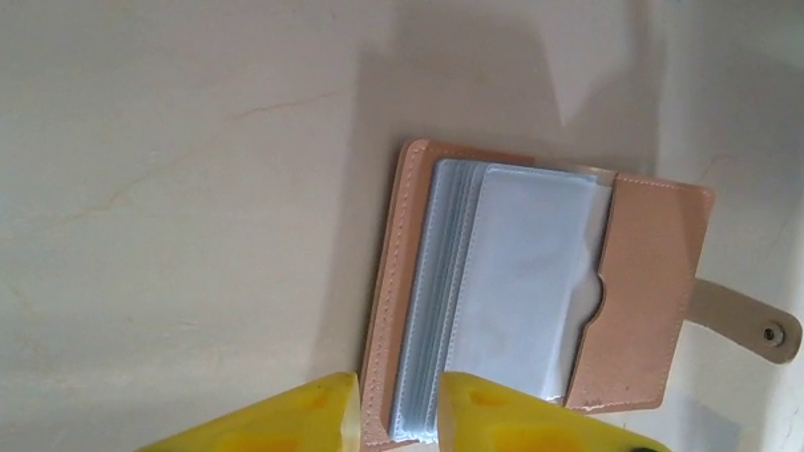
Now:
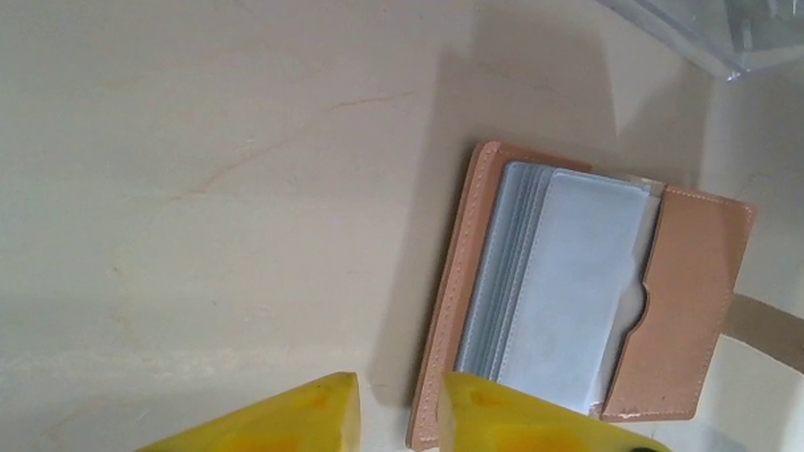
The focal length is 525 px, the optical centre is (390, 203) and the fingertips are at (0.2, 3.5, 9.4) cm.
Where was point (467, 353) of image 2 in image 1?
[409, 355]
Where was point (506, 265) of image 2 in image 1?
[444, 264]
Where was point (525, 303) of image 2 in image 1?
[467, 302]
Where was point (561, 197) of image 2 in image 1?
[497, 193]
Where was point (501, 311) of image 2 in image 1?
[442, 312]
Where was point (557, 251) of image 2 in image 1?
[498, 248]
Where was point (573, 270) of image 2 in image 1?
[517, 266]
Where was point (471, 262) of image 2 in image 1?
[406, 264]
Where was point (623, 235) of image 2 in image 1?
[571, 228]
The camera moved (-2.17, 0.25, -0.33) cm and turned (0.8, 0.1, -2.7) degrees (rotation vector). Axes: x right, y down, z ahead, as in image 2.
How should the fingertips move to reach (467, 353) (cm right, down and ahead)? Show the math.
Match in image 1: (409, 355)
Lens distortion: small
Corrected for the turn = (409, 355) rotated by (-0.8, -0.1, 2.7) degrees = (401, 364)
Disparity in x = 401 − 467 = -66 px
Pixels from centre = 401 − 390 = 11 px
Depth = (focal length × move right − pixels from centre × move ahead) / disparity = (525 × (-2.17) − 11 × (-0.33)) / (-66) = (-1139.25 − (-3.63)) / (-66) = -1135.62 / (-66) = 17.2 cm
Right of the camera = (x − centre x) × depth / focal length = (467 − 390) × 17.2 / 525 = 2.5 cm
Down from the camera = (y − centre y) × depth / focal length = (353 − 203) × 17.2 / 525 = 4.9 cm
From the fingertips = (right, down, depth) − fingertips = (2.5, 4.9, 17.2) − (0.2, 3.5, 9.4) = (2.3, 1.4, 7.8) cm
Between the fingers? no
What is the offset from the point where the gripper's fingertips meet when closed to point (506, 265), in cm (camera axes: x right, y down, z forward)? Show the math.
Match in image 1: (444, 264)
Lens distortion: small
Corrected for the turn = (444, 264) rotated by (-0.8, -0.1, 2.7) degrees = (440, 274)
Disparity in x = 440 − 506 = -66 px
Pixels from centre = 440 − 390 = 50 px
Depth = (focal length × move right − pixels from centre × move ahead) / disparity = (525 × (-2.17) − 50 × (-0.33)) / (-66) = (-1139.25 − (-16.5)) / (-66) = -1122.75 / (-66) = 17.0 cm
Right of the camera = (x − centre x) × depth / focal length = (506 − 390) × 17.0 / 525 = 3.8 cm
Down from the camera = (y − centre y) × depth / focal length = (265 − 203) × 17.0 / 525 = 2.0 cm
From the fingertips = (right, down, depth) − fingertips = (3.8, 2.0, 17.0) − (0.2, 3.5, 9.4) = (3.6, -1.5, 7.6) cm
Between the fingers? no
